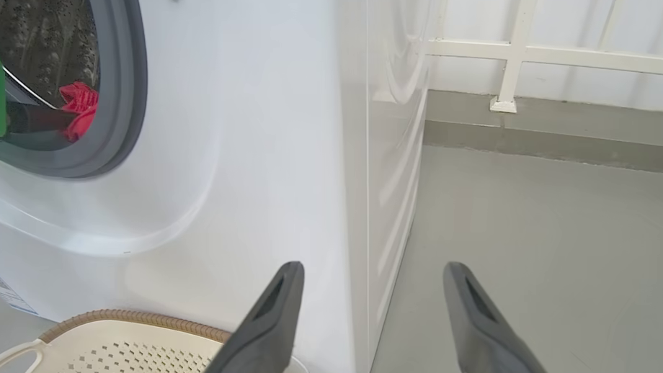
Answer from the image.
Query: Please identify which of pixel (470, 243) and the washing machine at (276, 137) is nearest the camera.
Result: washing machine at (276, 137)
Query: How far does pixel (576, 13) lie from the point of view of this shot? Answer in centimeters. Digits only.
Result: 97.1
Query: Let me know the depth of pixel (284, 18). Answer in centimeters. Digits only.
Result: 18.6
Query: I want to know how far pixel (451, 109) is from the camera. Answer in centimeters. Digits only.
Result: 105.5
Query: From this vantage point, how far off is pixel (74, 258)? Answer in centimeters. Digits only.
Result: 39.5
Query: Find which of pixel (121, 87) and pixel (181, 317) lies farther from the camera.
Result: pixel (181, 317)
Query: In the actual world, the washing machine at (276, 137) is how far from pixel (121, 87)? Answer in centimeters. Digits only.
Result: 12.3
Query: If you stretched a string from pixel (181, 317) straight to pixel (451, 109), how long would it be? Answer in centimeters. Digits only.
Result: 91.8
